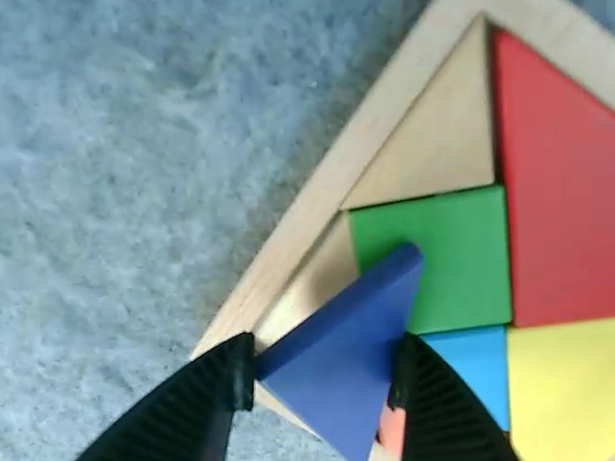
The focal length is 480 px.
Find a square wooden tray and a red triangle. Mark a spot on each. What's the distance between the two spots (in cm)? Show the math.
Square wooden tray: pixel (366, 133), depth: about 11.0 cm
Red triangle: pixel (559, 183), depth: about 10.9 cm
Gap across the image: about 4.5 cm
Depth gap = 11.0 - 10.9 = 0.1 cm
Distance = sqrt(gap across the image^2 + depth gap^2) = sqrt(4.5^2 + 0.1^2) = 4.5 cm
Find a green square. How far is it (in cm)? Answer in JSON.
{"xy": [441, 253], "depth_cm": 11.8}
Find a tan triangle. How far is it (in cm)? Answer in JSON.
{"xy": [441, 141], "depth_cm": 10.9}
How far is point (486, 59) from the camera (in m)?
0.102
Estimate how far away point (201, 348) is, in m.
0.140
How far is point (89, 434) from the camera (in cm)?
16.9
